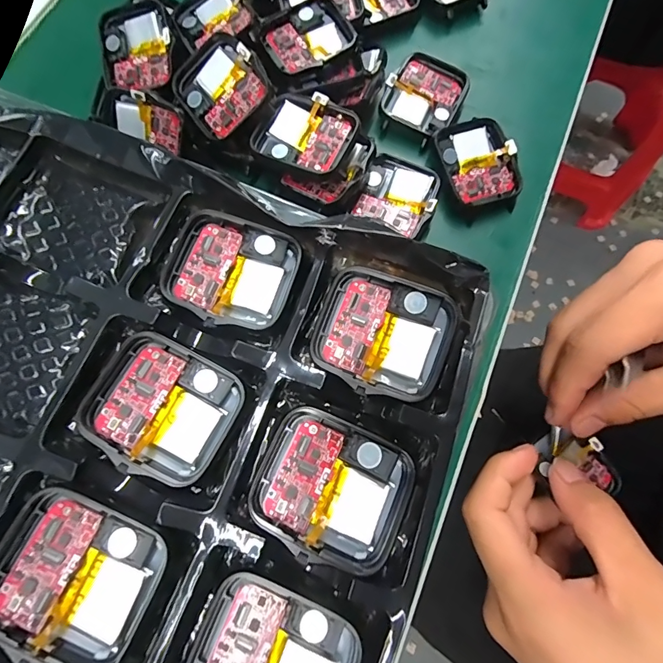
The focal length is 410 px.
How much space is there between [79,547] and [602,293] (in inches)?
8.78

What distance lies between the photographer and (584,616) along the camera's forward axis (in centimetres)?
16.2

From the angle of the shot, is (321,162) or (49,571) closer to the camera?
(49,571)

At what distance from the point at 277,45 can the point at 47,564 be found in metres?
0.226

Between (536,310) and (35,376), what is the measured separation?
0.961 metres

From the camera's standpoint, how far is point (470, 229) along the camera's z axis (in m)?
0.201

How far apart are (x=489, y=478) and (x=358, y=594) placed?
105 millimetres

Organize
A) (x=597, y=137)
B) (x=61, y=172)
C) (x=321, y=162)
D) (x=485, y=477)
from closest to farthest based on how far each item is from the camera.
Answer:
(x=61, y=172)
(x=321, y=162)
(x=485, y=477)
(x=597, y=137)

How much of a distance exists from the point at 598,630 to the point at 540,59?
27.4 cm

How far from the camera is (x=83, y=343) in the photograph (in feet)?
0.443

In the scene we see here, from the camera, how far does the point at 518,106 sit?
0.723ft

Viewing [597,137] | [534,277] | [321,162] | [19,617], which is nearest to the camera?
[19,617]

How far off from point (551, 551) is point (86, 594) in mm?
215

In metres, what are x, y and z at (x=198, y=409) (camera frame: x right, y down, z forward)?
(-0.041, 0.024, 0.129)

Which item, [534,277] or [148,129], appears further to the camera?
[534,277]

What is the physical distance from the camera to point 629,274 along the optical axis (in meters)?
0.187

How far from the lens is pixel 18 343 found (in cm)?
13.2

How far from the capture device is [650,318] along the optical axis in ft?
0.562

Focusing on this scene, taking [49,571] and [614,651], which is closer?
[49,571]

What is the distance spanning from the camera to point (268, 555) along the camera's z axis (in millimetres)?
116

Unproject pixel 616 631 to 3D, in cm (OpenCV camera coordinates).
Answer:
(10.7, 11.3, 16.0)

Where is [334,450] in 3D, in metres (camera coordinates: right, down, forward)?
(0.001, 0.036, 0.126)

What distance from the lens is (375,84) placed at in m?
0.199
